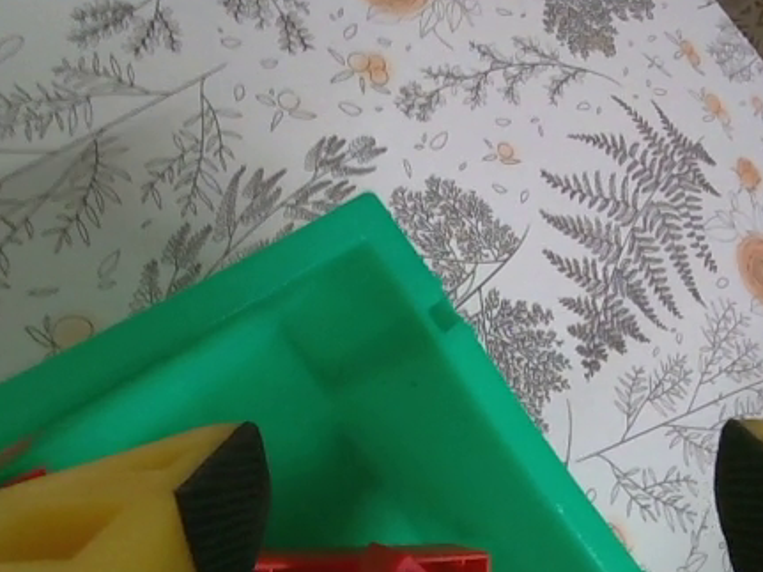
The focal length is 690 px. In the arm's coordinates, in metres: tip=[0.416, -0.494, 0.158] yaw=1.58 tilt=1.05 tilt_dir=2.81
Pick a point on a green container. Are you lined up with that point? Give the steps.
Green container: pixel (347, 342)
Going straight down, the gripper lands at: (255, 519)
Offset right in the image ≈ 0.008 m
Offset up in the image ≈ 0.042 m
Image right, in the arm's axes = (cos(yaw), sin(yaw)) = (cos(1.58), sin(1.58)) = (-0.009, 1.000)
Image up, in the arm's axes = (-sin(yaw), cos(yaw)) = (-1.000, -0.009)
Move = offset right * image right + offset up * image up = 0.008 * (-0.009, 1.000) + 0.042 * (-1.000, -0.009) = (-0.042, 0.008) m
Goal = tip + move = (0.416, -0.494) + (-0.042, 0.008) = (0.374, -0.486) m
Length of the move = sqrt((-0.042)^2 + 0.008^2) = 0.043 m
Lined up (within 0.02 m)? 0.043 >= 0.02, so no
